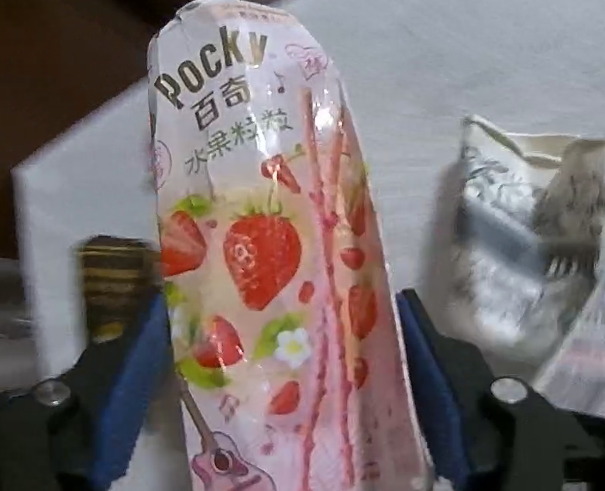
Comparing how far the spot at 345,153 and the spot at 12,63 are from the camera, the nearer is the spot at 345,153.
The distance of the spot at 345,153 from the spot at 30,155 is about 32.0 centimeters.
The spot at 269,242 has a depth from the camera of 11.9 centimeters.
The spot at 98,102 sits 40.5 centimeters from the camera.
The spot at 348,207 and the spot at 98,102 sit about 36.6 centimeters from each other.
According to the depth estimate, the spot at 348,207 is 12.7 centimeters from the camera.
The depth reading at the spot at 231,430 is 10.9 centimeters.
